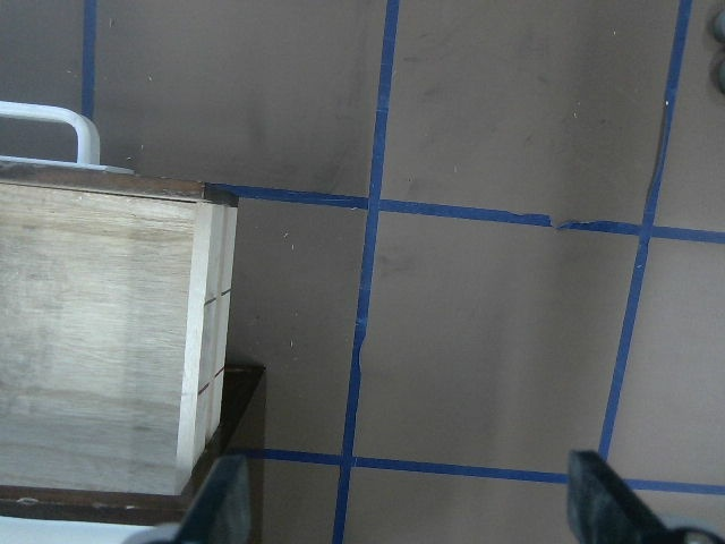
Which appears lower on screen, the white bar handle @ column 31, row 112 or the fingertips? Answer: the fingertips
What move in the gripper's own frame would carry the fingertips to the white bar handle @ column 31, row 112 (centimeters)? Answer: left by 19.9 cm, up by 13.3 cm and forward by 14.4 cm
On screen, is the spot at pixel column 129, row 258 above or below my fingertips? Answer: above
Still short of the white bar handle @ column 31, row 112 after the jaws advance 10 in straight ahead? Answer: no
